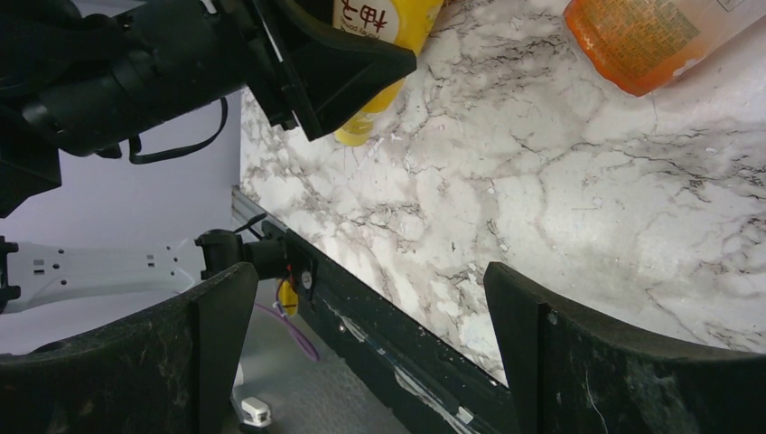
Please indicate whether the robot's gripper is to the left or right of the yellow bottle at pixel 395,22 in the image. Left.
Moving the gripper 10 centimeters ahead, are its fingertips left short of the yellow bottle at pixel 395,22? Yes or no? Yes.
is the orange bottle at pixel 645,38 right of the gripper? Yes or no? Yes.
